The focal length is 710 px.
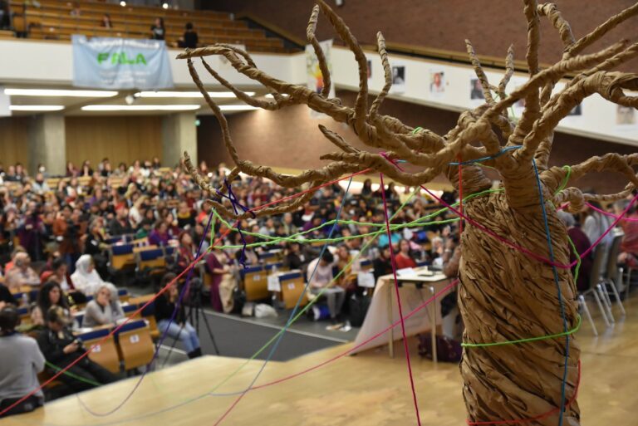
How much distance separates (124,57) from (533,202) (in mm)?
15134

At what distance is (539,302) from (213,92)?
59.1 ft

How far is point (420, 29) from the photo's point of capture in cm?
1845

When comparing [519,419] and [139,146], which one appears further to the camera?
[139,146]

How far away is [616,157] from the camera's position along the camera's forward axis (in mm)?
2562

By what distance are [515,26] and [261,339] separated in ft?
36.2

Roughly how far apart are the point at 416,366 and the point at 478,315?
4.02 meters

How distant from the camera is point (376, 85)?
56.2 feet

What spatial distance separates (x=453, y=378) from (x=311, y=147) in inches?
638

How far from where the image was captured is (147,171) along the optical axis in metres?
20.0

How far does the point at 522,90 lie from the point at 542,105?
1.02m

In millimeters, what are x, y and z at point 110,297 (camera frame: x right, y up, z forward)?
(-2090, -848, 7141)

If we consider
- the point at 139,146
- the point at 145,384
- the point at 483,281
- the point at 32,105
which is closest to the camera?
the point at 483,281

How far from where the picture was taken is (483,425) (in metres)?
2.45

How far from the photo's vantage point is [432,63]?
16312mm

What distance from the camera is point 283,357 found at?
7484 millimetres

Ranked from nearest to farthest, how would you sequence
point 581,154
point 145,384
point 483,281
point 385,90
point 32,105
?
point 385,90 → point 483,281 → point 145,384 → point 581,154 → point 32,105

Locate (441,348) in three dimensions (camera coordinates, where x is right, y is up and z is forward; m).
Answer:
(1.09, -1.21, 6.36)

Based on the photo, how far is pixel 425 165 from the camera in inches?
71.1

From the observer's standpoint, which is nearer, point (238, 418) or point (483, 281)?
point (483, 281)

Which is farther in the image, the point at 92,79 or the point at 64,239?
the point at 92,79

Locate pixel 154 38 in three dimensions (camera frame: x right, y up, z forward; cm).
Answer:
(-407, 430, 1759)

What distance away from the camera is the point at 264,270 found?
981 cm
